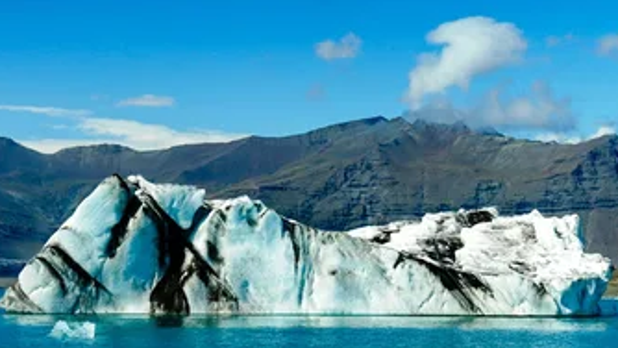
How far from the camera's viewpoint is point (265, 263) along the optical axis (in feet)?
263

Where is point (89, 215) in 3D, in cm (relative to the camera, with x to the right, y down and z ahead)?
(-1396, 268, 7623)

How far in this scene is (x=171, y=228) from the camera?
257 ft

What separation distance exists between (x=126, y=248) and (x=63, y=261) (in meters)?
4.34

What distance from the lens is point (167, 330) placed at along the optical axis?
230ft

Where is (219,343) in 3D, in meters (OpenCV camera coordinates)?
(-4.66, 8.83, 61.48)

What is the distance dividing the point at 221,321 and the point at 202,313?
1341 mm

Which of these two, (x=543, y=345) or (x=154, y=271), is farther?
(x=154, y=271)

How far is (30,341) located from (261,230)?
2013 centimetres

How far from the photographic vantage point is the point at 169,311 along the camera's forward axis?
7918 cm

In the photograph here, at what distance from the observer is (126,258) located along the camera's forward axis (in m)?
77.1

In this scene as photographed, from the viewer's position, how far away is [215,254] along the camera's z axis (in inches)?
3113

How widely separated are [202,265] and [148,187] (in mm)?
6308

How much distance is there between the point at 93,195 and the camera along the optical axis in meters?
75.9

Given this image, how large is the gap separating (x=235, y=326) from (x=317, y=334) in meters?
6.23

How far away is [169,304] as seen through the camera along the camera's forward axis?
79.0m

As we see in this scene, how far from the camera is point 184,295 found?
3093 inches

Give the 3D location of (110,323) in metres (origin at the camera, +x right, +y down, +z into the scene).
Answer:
(-12.76, 9.60, 76.56)

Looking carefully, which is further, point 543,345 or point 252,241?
point 252,241

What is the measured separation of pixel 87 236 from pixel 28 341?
13.8 metres
